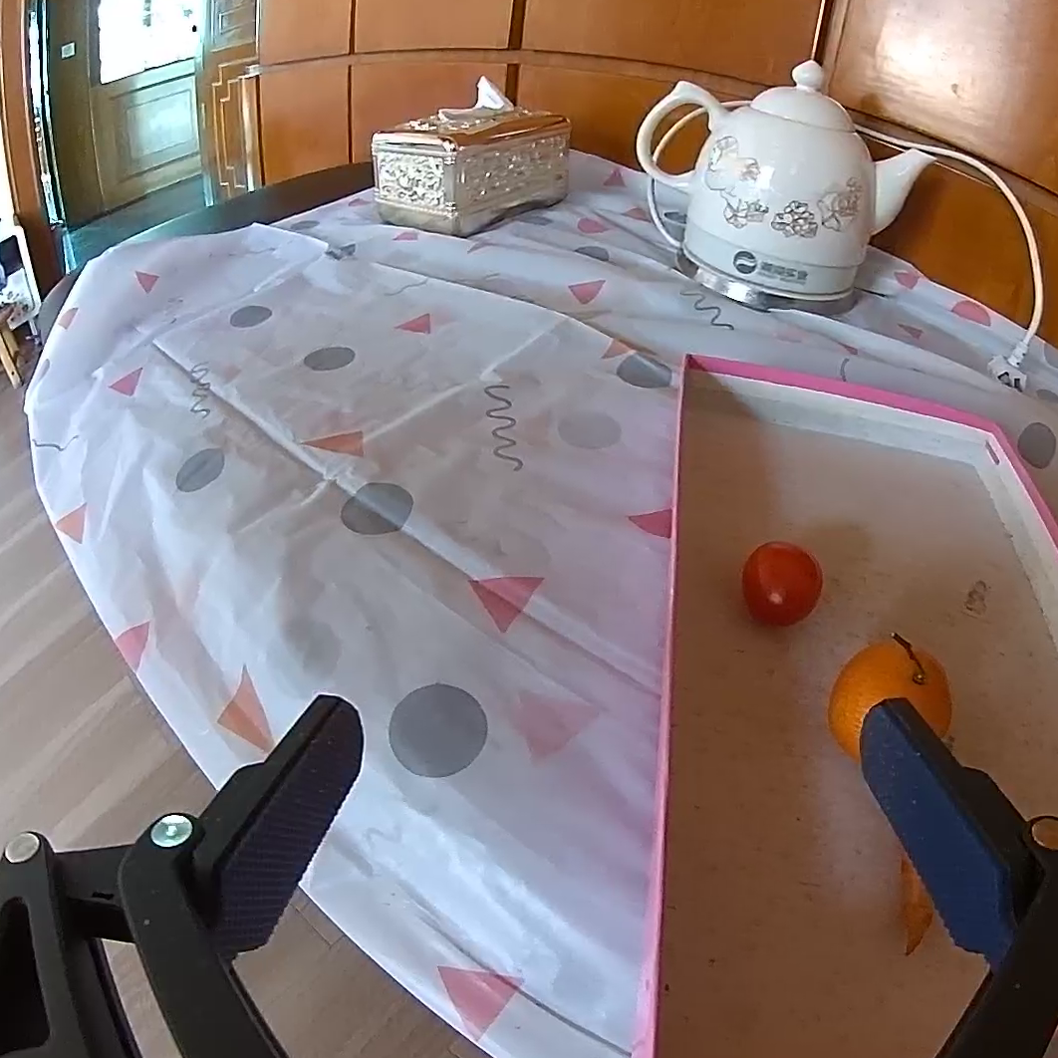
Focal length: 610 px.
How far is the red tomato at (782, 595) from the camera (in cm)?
21.3
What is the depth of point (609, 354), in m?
0.342
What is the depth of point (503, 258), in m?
0.438
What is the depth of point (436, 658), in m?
0.191
